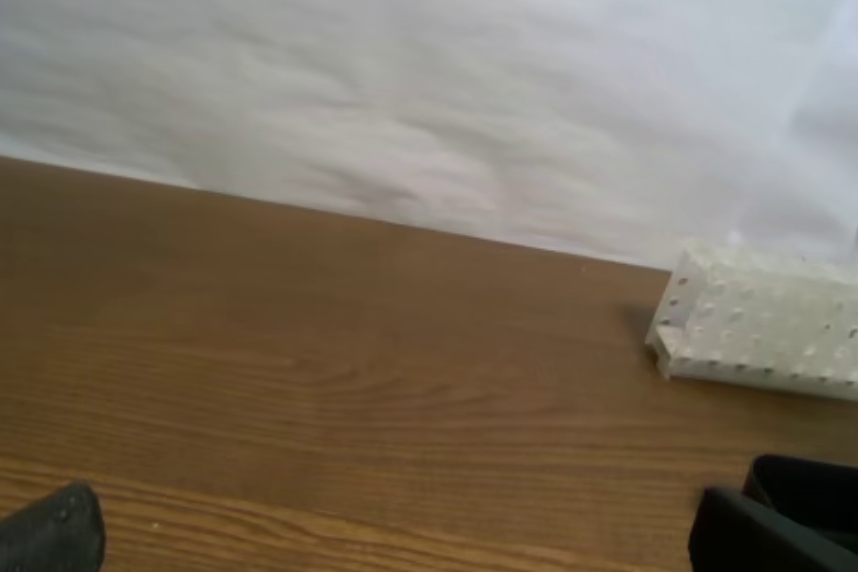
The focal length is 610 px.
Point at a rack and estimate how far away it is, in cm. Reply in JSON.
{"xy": [789, 328], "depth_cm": 44.4}
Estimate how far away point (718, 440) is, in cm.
40.6
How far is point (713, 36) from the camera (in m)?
0.526
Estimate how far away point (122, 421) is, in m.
0.344
